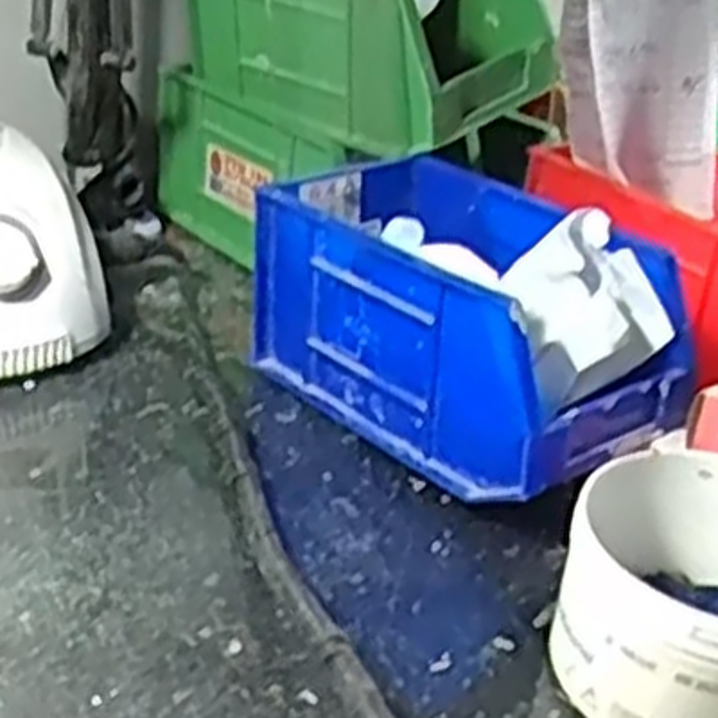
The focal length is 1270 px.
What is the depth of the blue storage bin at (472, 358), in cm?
53.6
